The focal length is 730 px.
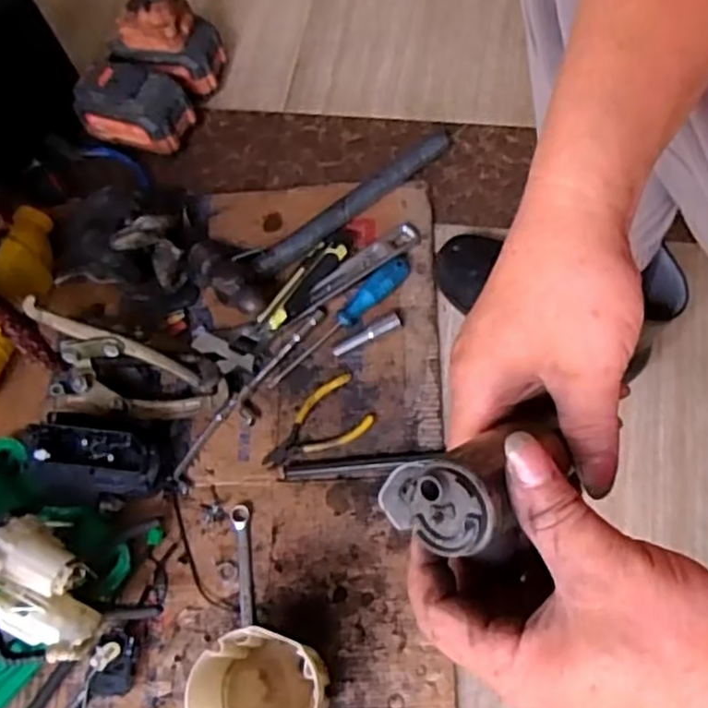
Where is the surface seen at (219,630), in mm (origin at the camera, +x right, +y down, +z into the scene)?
(-128, 263, 680)

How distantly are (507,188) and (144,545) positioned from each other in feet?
1.875

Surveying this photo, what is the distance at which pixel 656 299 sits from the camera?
25.53 inches

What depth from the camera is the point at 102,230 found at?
2.845 feet

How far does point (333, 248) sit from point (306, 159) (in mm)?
167

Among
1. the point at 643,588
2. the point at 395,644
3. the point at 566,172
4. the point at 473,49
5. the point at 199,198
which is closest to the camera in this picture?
the point at 643,588

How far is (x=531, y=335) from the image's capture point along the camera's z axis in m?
0.278

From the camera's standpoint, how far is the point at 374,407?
76.3cm

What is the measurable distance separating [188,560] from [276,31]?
730mm

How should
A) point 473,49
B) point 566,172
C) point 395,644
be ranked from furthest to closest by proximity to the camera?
point 473,49
point 395,644
point 566,172

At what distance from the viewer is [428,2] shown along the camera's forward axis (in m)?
1.057

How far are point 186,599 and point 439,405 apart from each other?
316 mm

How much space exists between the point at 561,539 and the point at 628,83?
0.171 meters

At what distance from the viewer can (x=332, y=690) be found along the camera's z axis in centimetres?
64.4

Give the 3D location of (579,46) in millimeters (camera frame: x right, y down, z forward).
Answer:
(88, -118, 291)

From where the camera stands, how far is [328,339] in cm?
79.9

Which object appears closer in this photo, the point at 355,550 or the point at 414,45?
the point at 355,550

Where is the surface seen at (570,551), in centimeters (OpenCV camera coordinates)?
(7.4, 6.8, 24.0)

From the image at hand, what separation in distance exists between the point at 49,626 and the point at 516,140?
0.737 metres

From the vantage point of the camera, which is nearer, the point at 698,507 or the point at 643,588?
the point at 643,588

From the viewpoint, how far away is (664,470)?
2.271 ft

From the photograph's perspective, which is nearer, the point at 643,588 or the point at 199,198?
the point at 643,588

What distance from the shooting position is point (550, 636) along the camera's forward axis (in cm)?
23.3
